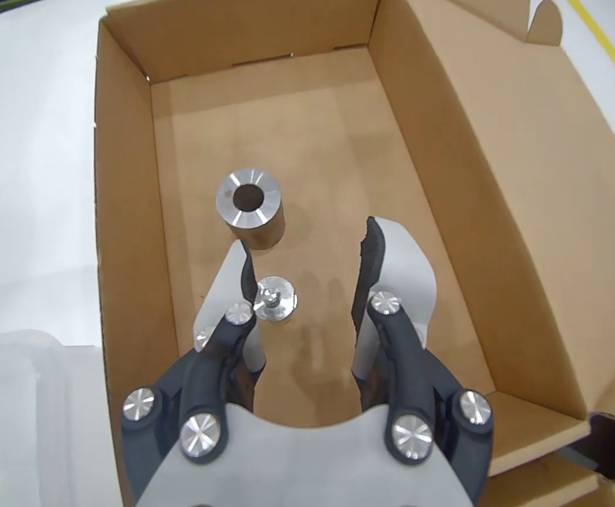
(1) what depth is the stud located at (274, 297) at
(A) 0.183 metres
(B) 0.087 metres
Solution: A
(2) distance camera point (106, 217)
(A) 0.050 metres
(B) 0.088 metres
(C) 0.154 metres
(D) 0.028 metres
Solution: C
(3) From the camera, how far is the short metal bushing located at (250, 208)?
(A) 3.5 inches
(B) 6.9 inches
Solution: B
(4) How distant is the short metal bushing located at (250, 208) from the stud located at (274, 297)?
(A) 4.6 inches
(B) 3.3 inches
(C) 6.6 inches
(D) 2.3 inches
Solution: D
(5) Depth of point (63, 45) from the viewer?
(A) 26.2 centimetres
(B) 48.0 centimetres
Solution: A
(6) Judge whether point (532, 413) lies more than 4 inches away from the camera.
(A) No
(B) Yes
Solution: B
